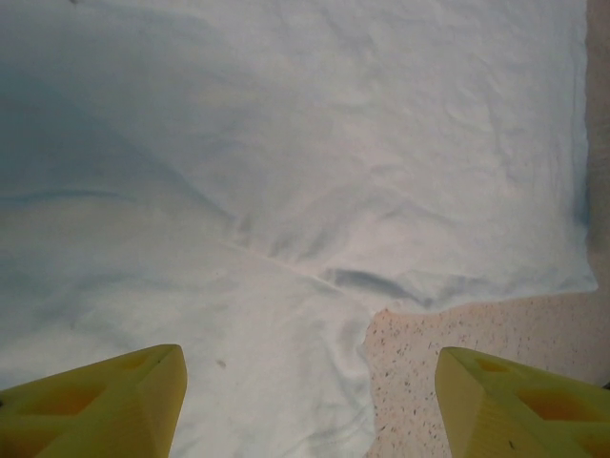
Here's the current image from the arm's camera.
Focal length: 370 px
Estimate the camera's range to point (62, 114).
Answer:
14.0 cm
Find the depth of point (567, 358).
Answer:
43.3 cm
Distance between point (156, 369) and point (15, 147) please
Answer:
10.7 cm
I want to know how far point (15, 147) is from the camera.
Answer:
13.1 cm
